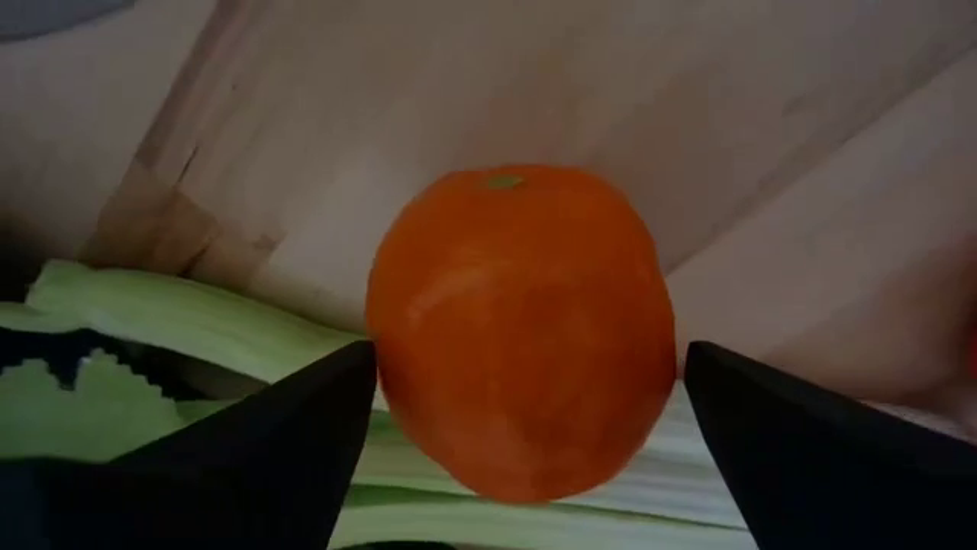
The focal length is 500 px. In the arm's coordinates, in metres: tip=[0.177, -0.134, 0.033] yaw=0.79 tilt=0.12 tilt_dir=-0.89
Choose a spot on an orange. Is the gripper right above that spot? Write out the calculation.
Orange: pixel (519, 330)
Where the gripper would land: (537, 365)
Error right in the picture ≈ -0.005 m
Error up in the picture ≈ 0.016 m
Picture right, in the arm's axes = (cos(yaw), sin(yaw)) = (cos(0.79), sin(0.79)) = (0.704, 0.710)
Picture up, in the arm's axes = (-sin(yaw), cos(yaw)) = (-0.710, 0.704)
Move = error right × picture right + error up × picture up = -0.005 × (0.704, 0.710) + 0.016 × (-0.710, 0.704) = (-0.015, 0.008) m
New position = tip + move = (0.177, -0.134) + (-0.015, 0.008) = (0.162, -0.126) m
Length of the move = √((-0.015)² + 0.008²) = 0.017 m
Lined up (within 0.02 m)? 0.017 < 0.02, so yes
